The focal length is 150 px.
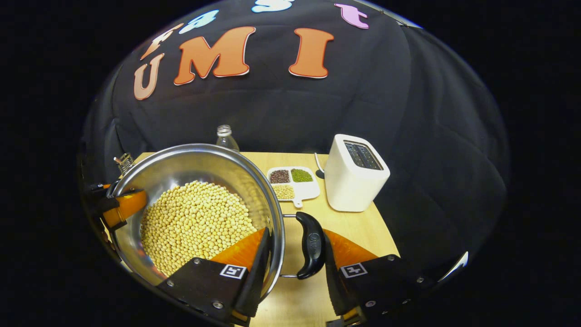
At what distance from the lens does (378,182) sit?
0.265 meters

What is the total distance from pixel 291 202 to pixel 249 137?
402 millimetres

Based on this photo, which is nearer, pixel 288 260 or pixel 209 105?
pixel 288 260

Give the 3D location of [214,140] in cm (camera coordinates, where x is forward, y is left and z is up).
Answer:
(61.3, 36.7, 14.3)

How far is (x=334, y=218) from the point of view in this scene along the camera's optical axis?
325mm

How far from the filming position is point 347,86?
463 millimetres

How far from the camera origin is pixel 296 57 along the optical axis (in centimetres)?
37.9

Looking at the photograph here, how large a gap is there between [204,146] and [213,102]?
447 millimetres

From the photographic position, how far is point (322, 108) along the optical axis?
53.7 centimetres

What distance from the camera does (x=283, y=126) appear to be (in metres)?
0.593

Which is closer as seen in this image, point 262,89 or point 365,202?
point 365,202

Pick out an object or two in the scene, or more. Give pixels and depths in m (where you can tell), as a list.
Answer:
- white toaster (356, 172): 0.257 m
- clear bottle (225, 137)
- steel pot (195, 163)

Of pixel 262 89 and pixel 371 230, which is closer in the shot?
pixel 371 230

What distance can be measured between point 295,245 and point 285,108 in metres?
0.527

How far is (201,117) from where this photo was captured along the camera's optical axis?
0.527 meters

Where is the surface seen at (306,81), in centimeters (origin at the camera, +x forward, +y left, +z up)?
(45.6, -5.6, 36.7)

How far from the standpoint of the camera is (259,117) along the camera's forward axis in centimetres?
55.7

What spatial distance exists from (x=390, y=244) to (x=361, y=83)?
0.638m
